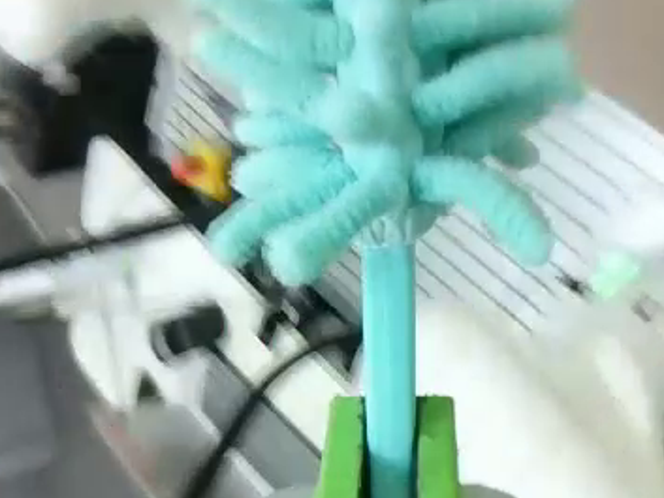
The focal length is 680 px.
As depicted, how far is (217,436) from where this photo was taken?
1106mm

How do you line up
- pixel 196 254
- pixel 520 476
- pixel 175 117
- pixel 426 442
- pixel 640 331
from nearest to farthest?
1. pixel 426 442
2. pixel 520 476
3. pixel 640 331
4. pixel 196 254
5. pixel 175 117

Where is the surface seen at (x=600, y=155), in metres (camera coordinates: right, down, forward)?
(0.279, -0.100, 0.663)

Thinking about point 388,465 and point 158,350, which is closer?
point 388,465

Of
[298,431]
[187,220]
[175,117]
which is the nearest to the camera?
[187,220]

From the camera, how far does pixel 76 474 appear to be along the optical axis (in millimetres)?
3378

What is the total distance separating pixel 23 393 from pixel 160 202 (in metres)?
3.07

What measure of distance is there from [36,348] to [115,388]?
2841 millimetres

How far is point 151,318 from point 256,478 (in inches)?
13.58

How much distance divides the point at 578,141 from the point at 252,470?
2.341ft

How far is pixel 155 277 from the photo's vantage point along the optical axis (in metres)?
1.13

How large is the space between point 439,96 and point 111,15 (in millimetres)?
858

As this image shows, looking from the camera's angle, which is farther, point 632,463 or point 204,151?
point 204,151

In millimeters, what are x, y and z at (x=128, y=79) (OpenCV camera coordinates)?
(-738, -609, 2321)

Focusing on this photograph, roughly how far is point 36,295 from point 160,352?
0.21 m

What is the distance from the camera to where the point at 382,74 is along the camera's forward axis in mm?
103

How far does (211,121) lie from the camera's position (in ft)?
3.54

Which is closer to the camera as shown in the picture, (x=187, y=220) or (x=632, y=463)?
(x=632, y=463)

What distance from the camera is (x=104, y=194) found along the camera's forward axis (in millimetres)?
1189

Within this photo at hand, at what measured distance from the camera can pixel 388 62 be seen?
0.337ft

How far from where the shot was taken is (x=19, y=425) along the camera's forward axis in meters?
3.42

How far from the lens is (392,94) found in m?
0.10

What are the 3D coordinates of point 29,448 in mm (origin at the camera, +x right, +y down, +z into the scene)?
(-1676, 1078, 3357)
